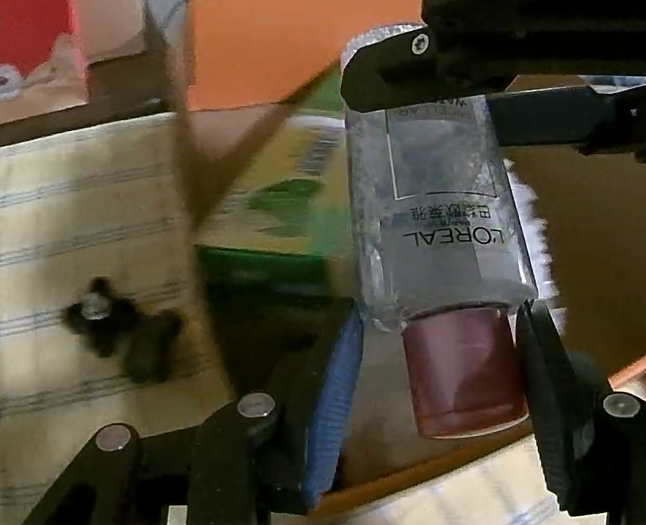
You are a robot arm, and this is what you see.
<question>Tell me how far into the scene the spot at pixel x=194, y=29 sits, measured from the camera.</question>
<answer>about 28.9 centimetres</answer>
<question>How much extra distance from the camera does the spot at pixel x=59, y=20 have compared with the spot at pixel x=248, y=334?</question>
<answer>about 28.6 centimetres</answer>
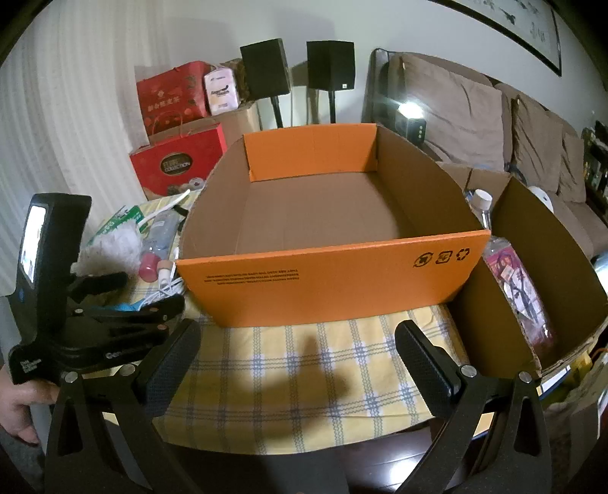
<question>Tell me how far into the scene the spot at pixel x=226, y=409 sits, measured from the camera.</question>
<answer>about 14.9 centimetres</answer>
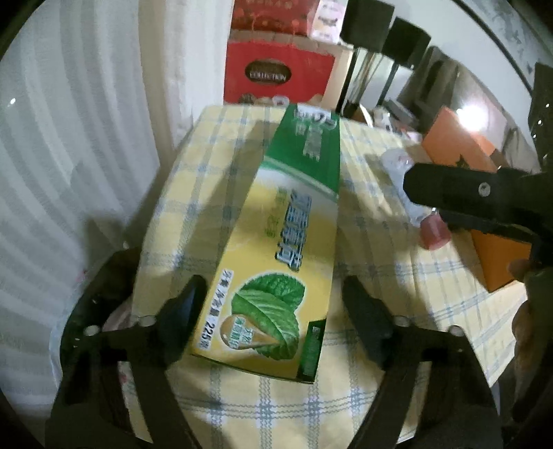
<question>Tell me how far into the scene the spot at pixel x=247, y=303 sits, measured from the camera.</question>
<answer>about 8.6 centimetres</answer>
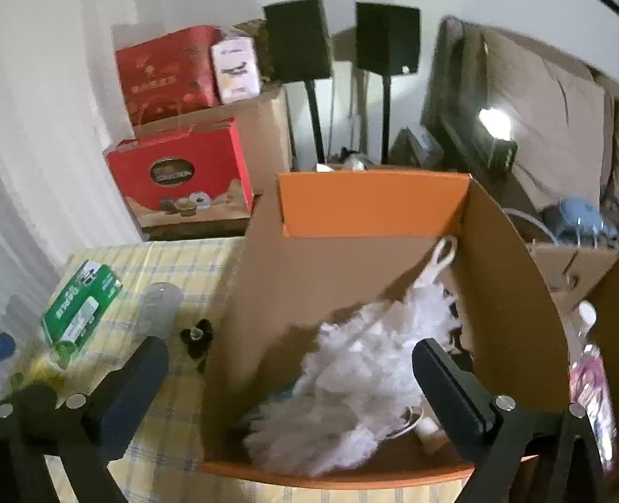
<question>Tell me how far into the scene the spot at pixel x=99, y=150 sits, measured from the camera.</question>
<answer>about 46.0 centimetres</answer>
